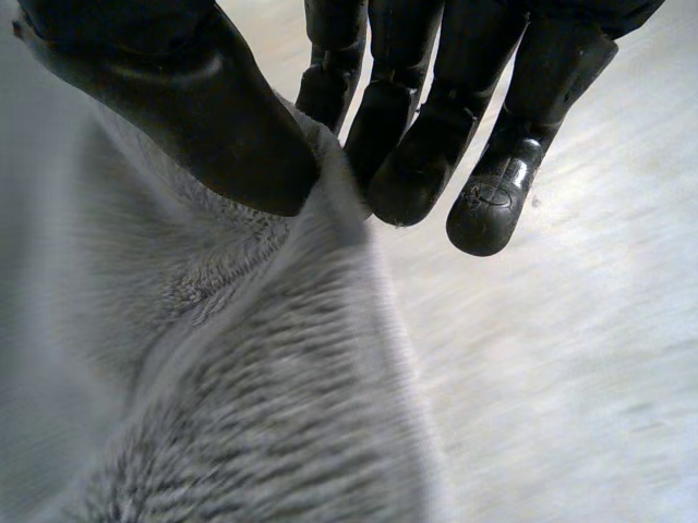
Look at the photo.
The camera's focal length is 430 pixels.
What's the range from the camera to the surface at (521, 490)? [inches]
It's 20 in away.
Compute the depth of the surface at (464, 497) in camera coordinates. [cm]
Close to 53 cm.
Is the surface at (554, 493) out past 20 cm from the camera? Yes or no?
yes
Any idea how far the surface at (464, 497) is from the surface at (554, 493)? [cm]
~11 cm
